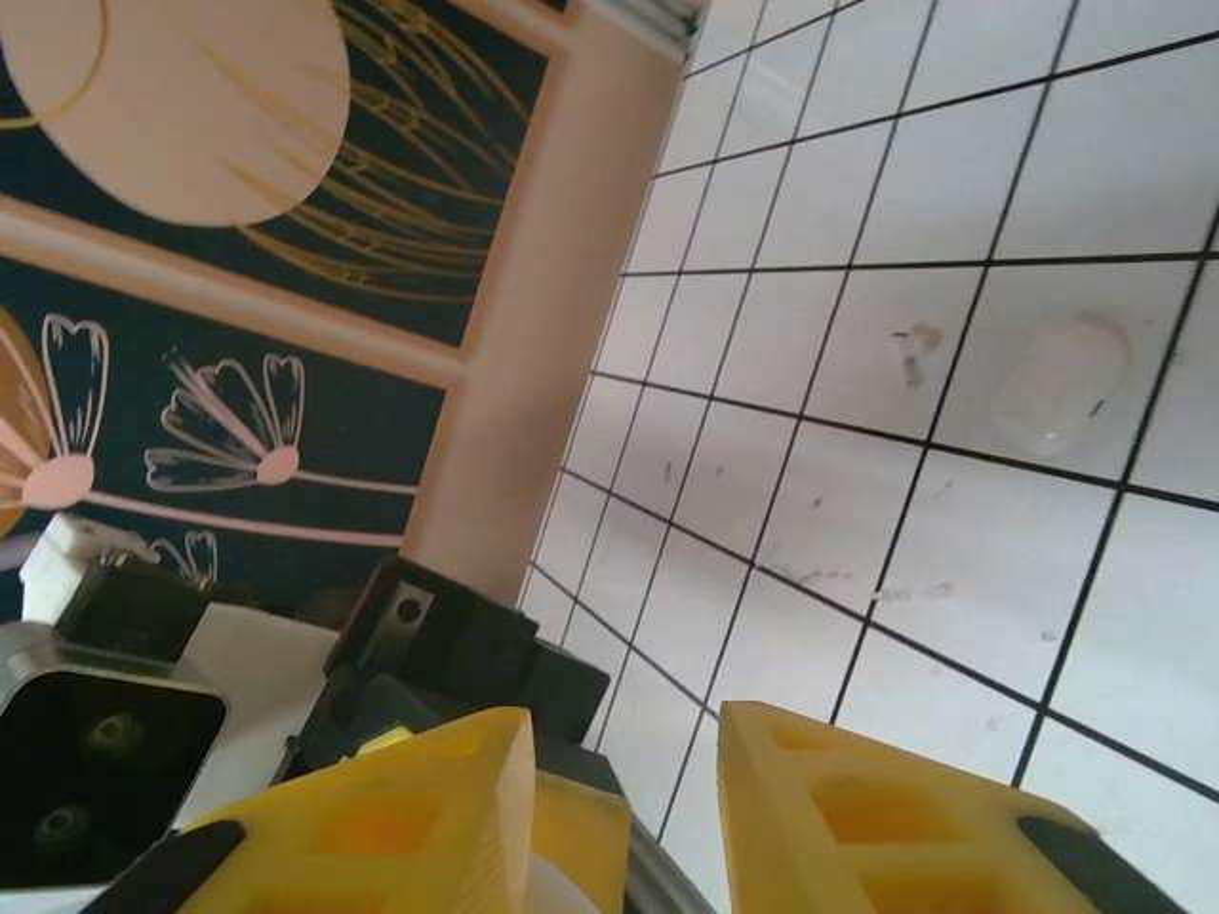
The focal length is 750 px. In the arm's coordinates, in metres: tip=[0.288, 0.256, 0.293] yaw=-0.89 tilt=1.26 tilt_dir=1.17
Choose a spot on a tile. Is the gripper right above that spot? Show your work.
Tile: at (1132, 128)
Going straight down, the gripper lands: right of the image
Gap right in the image: about 0.035 m (measured parallel to the ground, though from here the point appears left of the landing spot)
Gap up in the image: about 0.288 m
Image right, in the arm's axes = (cos(yaw), sin(yaw)) = (cos(-0.89), sin(-0.89)) = (0.629, -0.777)
Image up, in the arm's axes = (-sin(yaw), cos(yaw)) = (0.777, 0.629)
Move = gap right * image right + gap up * image up = 0.035 * (0.629, -0.777) + 0.288 * (0.777, 0.629) = (0.246, 0.154) m
Target = tip + move = (0.288, 0.256) + (0.246, 0.154) = (0.534, 0.410) m
Length of the move = sqrt(0.246^2 + 0.154^2) = 0.290 m
Lined up (within 0.02 m)? 0.290 >= 0.02, so no
